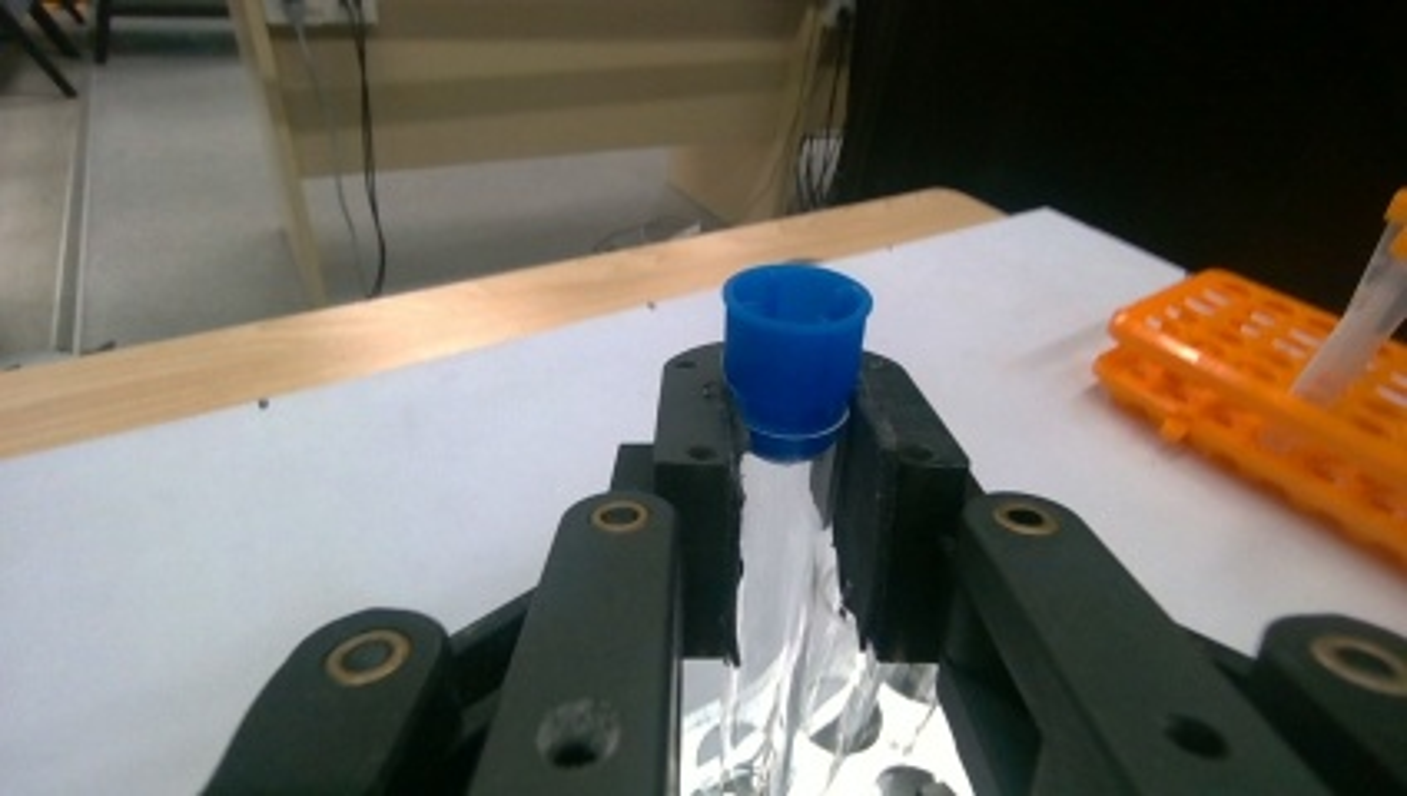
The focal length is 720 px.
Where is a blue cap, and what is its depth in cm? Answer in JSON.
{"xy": [778, 399], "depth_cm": 9.5}
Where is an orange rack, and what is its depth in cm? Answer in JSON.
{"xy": [1219, 339], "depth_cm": 35.5}
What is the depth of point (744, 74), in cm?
171.7
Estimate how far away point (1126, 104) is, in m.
1.11
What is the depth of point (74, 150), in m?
2.15
